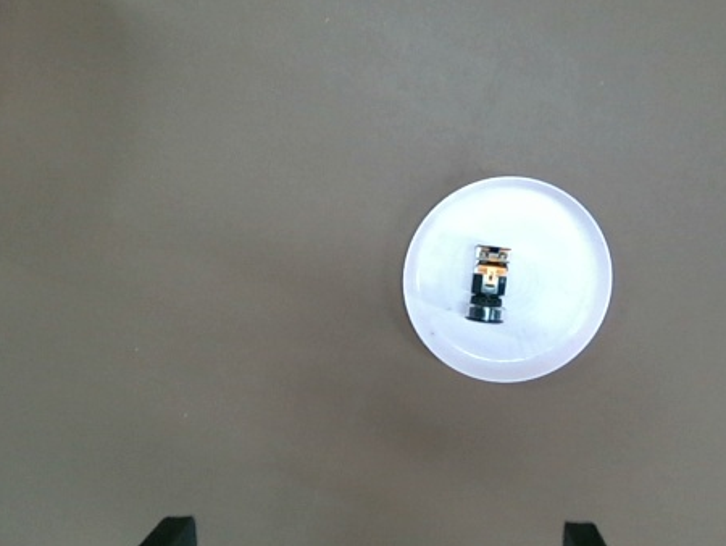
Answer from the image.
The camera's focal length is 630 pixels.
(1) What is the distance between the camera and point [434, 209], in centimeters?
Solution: Close to 55.3 cm.
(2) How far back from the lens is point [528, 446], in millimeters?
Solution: 587 mm or so.
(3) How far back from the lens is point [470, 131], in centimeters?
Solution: Close to 55.1 cm.
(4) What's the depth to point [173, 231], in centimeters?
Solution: About 59.9 cm from the camera.
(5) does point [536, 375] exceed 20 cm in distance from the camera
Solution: Yes
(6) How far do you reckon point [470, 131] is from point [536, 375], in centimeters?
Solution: Roughly 22.8 cm.
